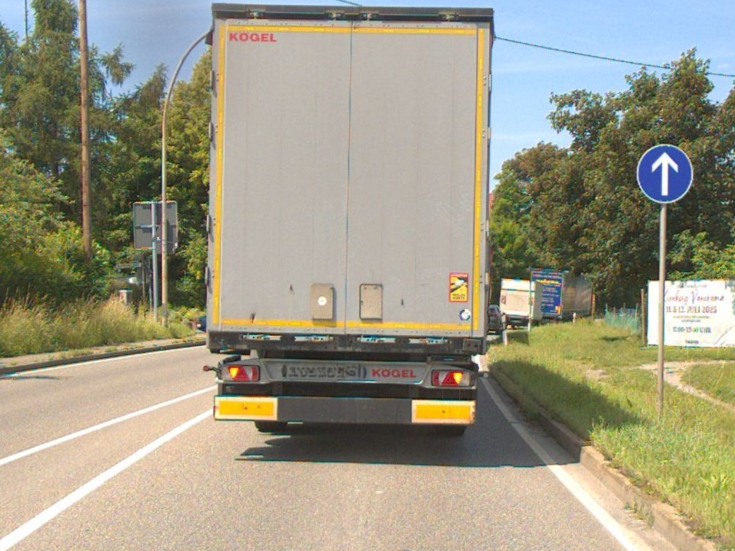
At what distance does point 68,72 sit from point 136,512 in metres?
38.6

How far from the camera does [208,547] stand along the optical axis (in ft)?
24.2

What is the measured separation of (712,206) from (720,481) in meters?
30.3

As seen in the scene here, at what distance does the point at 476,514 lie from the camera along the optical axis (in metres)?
8.89

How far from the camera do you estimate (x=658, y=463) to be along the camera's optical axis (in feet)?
30.7

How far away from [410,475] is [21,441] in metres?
4.29

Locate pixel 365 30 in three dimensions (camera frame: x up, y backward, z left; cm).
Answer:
(210, -1120, 2)

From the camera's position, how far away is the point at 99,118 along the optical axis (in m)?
42.3

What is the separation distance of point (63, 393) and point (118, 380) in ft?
8.53

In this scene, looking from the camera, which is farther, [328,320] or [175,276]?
[175,276]

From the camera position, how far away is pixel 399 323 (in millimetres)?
11152

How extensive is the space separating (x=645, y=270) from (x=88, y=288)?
1723cm

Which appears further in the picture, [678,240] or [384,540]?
[678,240]

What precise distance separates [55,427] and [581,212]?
92.5 ft

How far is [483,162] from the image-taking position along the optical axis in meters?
11.1

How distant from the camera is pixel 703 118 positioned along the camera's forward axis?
3818 centimetres

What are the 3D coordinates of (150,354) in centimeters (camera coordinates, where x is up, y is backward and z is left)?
(-182, -3015, 527)

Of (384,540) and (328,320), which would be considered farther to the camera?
(328,320)

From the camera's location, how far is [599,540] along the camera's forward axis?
312 inches

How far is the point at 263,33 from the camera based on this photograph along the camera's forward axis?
11355 mm

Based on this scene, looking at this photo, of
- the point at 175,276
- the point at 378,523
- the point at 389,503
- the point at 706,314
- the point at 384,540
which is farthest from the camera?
the point at 175,276

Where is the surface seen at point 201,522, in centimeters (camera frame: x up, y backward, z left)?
(-158, -832, 111)

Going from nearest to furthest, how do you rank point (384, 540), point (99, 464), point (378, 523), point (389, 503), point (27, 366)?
point (384, 540)
point (378, 523)
point (389, 503)
point (99, 464)
point (27, 366)
